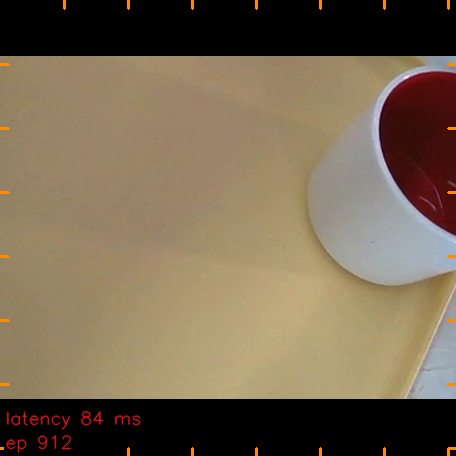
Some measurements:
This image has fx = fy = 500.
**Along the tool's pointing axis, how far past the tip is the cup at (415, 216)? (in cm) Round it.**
9

